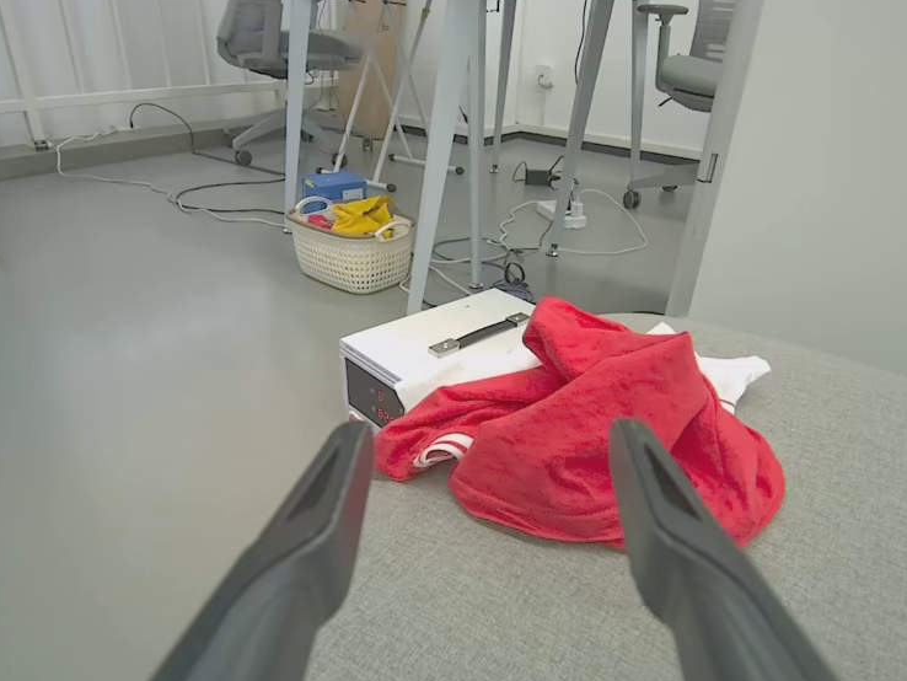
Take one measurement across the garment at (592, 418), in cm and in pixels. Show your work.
Real size ≈ 11.8 cm
Edges: (560, 538), (618, 324)
Size in pixels = sqrt((618 - 560)^2 + (538 - 324)^2) = 222 px
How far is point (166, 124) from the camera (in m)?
2.62
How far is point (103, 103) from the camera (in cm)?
240.3
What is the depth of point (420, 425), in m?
0.35
